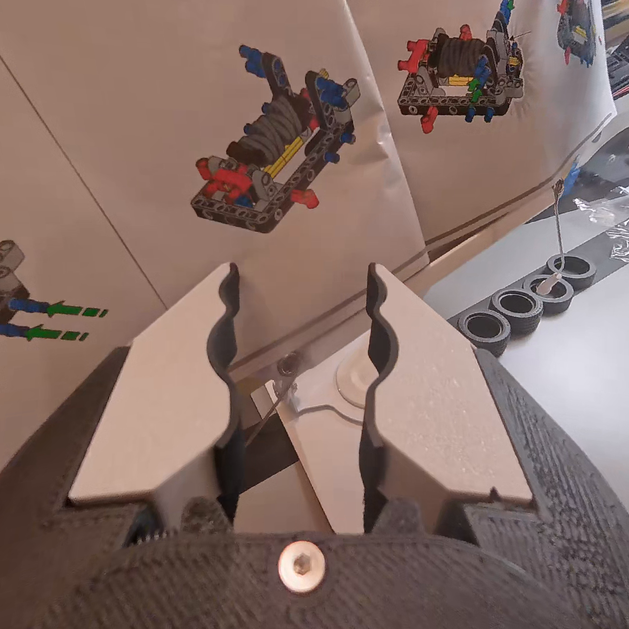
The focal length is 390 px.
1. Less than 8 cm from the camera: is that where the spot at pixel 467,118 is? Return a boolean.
False
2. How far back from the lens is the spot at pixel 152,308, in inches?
About 5.5 in.
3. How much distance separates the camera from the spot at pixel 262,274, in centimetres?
About 15.1 cm.
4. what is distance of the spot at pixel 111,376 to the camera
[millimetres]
About 84 mm.
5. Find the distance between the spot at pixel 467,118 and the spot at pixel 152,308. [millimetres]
About 164 mm.
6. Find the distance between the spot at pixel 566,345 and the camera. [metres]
About 0.343 m.
